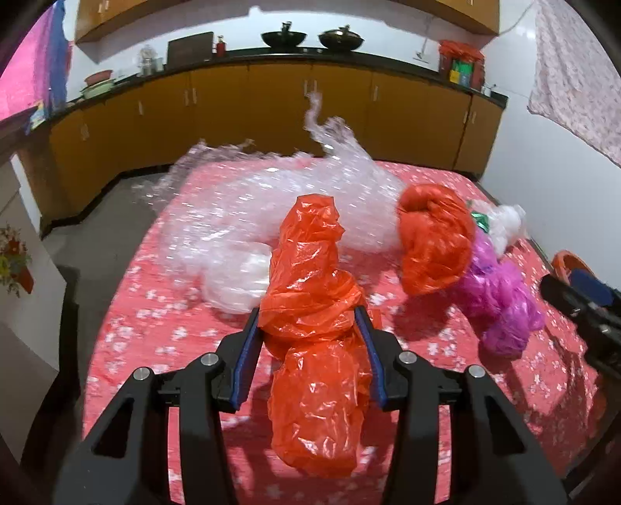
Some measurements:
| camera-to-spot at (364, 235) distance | 7 inches |
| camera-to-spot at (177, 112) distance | 46 inches |
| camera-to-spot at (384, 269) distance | 8 inches |
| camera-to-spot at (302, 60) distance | 41 inches |
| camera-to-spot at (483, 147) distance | 56 inches |
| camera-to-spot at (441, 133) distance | 54 inches |
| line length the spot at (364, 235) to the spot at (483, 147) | 79 inches |
